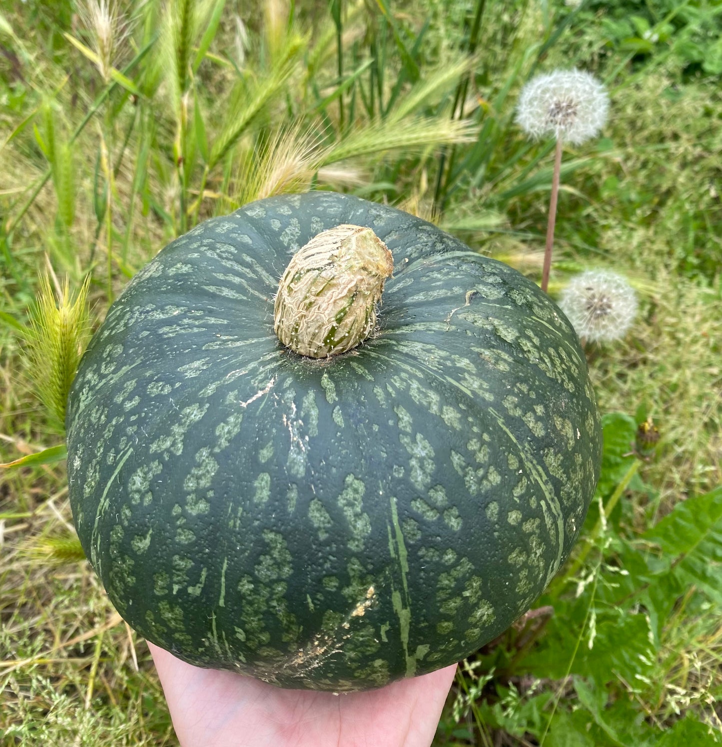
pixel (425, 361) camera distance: 38.0 cm.
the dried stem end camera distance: 37.5 cm.
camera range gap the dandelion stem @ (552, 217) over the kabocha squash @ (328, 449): 10.8 cm.
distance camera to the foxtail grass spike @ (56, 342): 40.8 cm.
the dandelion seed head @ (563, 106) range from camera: 46.6 cm.
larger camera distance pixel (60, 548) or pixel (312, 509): Pixel (60, 548).
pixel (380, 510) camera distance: 35.4 cm.
